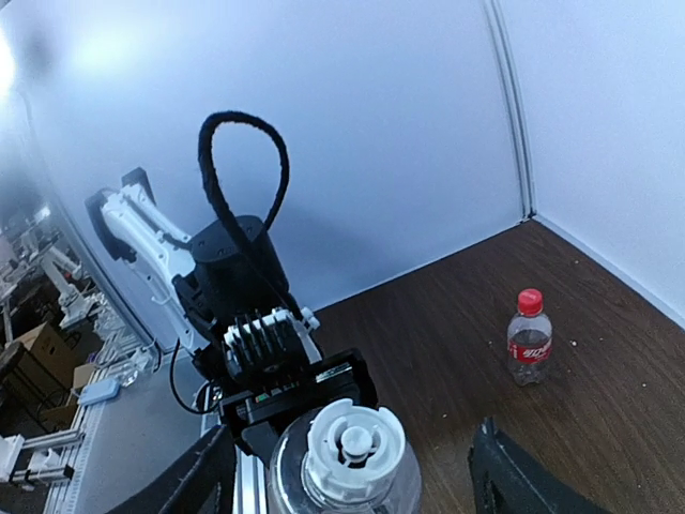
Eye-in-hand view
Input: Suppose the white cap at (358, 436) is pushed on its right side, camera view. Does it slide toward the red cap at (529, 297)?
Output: no
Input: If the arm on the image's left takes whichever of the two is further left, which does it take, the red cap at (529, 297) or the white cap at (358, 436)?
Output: the white cap
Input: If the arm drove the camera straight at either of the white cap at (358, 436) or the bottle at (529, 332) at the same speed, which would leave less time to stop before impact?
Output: the white cap
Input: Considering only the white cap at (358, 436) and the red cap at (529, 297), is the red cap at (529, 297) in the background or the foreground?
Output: the background
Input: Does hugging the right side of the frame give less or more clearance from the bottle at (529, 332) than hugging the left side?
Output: less
